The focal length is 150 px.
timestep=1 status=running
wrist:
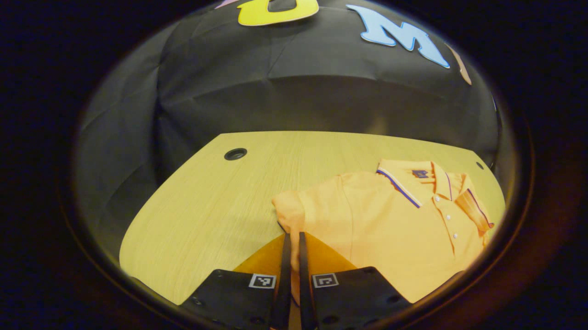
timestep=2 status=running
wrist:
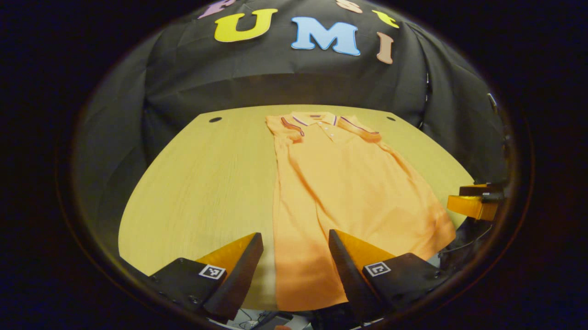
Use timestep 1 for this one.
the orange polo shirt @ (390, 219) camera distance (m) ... 0.149
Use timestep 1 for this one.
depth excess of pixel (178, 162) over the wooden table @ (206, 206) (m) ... 0.470
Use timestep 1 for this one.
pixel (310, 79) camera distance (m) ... 0.351
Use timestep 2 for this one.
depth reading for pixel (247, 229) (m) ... 0.193
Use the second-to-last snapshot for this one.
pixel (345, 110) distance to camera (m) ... 0.385
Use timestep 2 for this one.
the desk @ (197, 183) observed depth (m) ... 0.262
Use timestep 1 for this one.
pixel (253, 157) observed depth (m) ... 0.309
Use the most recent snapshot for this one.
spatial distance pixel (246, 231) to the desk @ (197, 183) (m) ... 0.167
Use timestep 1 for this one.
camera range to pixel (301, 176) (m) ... 0.244
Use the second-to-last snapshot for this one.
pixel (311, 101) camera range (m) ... 0.392
